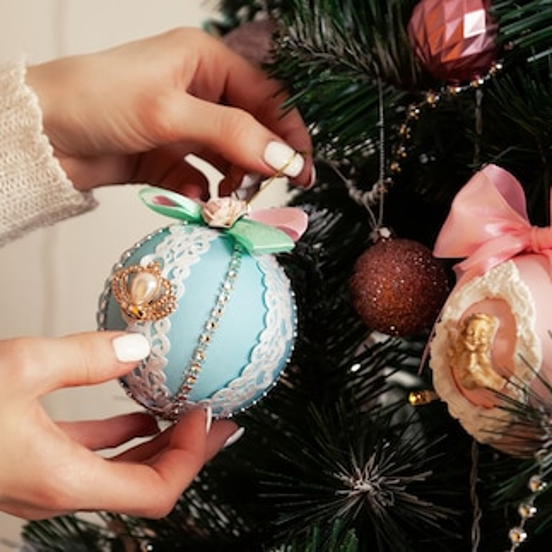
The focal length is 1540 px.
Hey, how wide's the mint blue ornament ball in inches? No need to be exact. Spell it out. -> Four inches.
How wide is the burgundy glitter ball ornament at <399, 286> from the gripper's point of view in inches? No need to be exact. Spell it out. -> Two inches.
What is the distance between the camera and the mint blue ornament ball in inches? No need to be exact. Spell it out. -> Twenty-eight inches.
